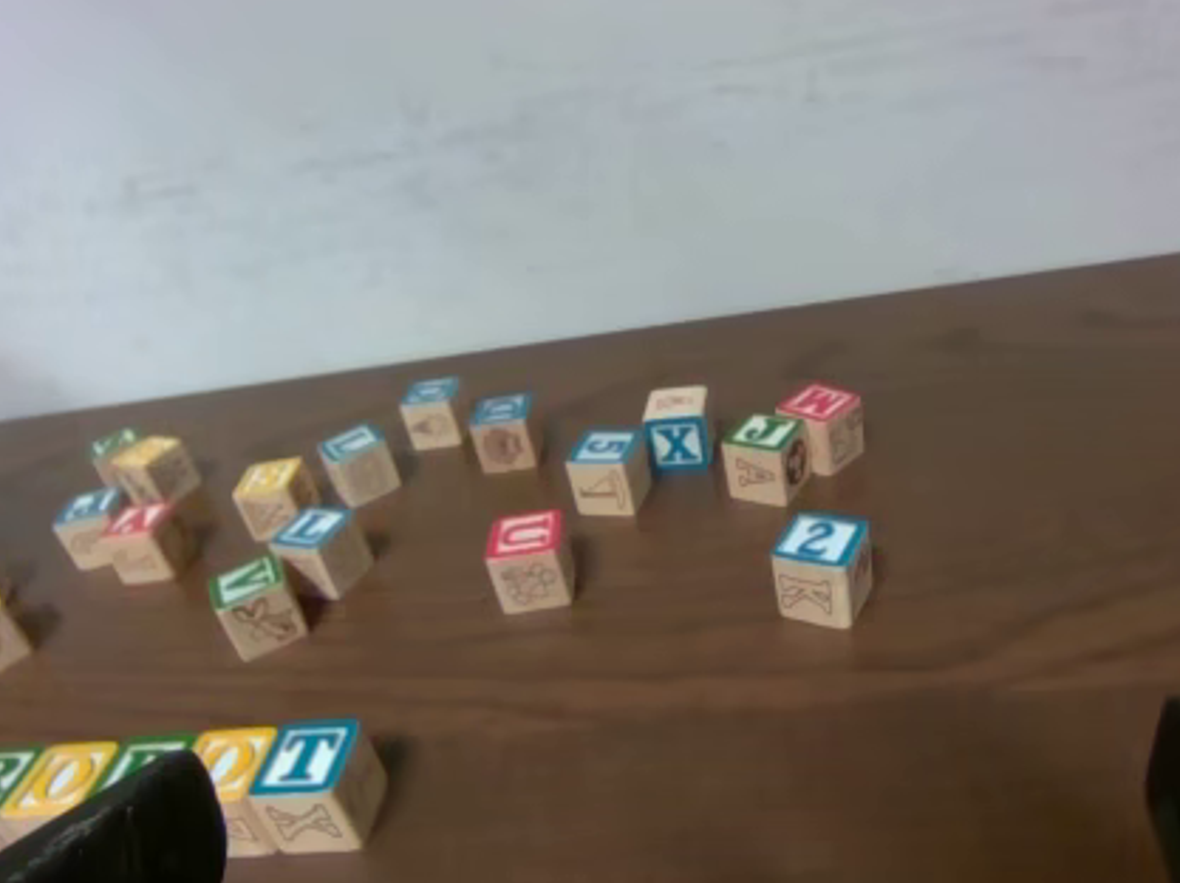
In the photo, is the cube @ column 609, row 462 further right or further left than the wooden block @ column 822, row 564?
a: right
b: left
b
Is the red-edged block @ column 527, row 533 positioned on the right or on the left of the wooden block @ column 822, row 564, as seen in the image?
a: left
b: right
a
Is the wooden block @ column 822, row 564 narrow enough to fit in the gripper, which opens to 2cm?
a: Yes
b: No
b
With the gripper fingers opening to 1.7cm, is the cube @ column 609, row 462 narrow enough to fit between them?
a: No
b: Yes
a
